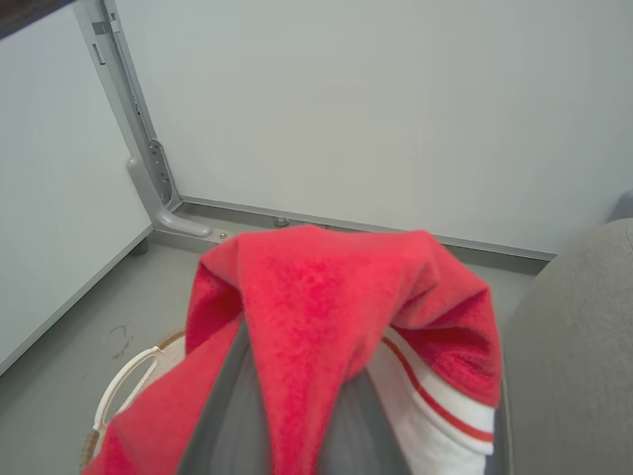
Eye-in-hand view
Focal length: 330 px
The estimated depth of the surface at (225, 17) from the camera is 54.0 cm.
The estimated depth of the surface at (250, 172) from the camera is 73.3 cm.
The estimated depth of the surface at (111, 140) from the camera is 58.7 cm.
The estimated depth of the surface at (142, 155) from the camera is 71.8 cm.
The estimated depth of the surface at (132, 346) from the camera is 58.4 cm.
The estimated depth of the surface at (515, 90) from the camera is 50.8 cm.
